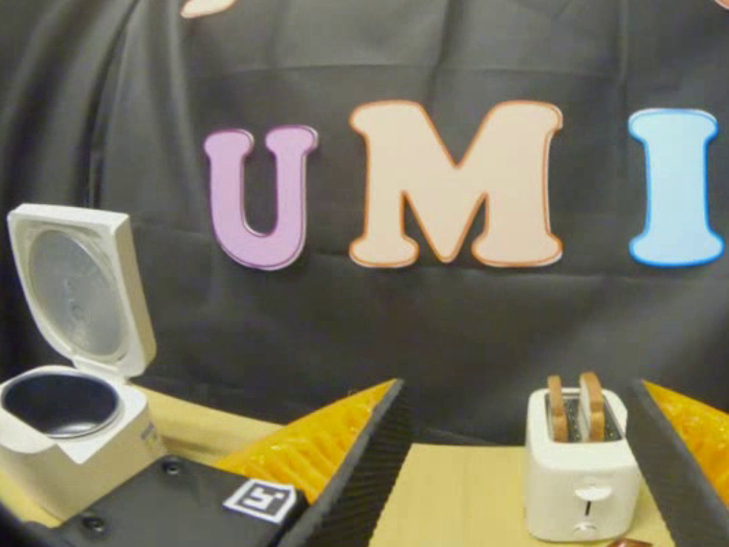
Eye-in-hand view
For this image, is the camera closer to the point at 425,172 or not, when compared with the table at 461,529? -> no
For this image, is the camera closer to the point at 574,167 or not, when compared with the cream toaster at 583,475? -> no
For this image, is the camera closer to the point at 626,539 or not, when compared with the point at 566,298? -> yes
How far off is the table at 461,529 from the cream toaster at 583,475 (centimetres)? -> 20.5
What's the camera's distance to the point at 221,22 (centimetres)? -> 82.1
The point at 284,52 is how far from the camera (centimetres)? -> 79.2
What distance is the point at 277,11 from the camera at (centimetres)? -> 78.8
